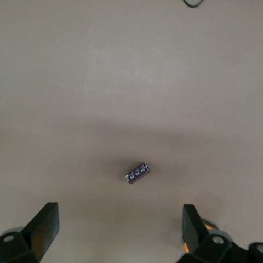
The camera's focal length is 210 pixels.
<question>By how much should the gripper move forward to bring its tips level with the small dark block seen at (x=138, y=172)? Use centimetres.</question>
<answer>Around 37.3 cm.</answer>
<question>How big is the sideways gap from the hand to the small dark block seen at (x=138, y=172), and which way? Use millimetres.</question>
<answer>Right 18 mm.</answer>
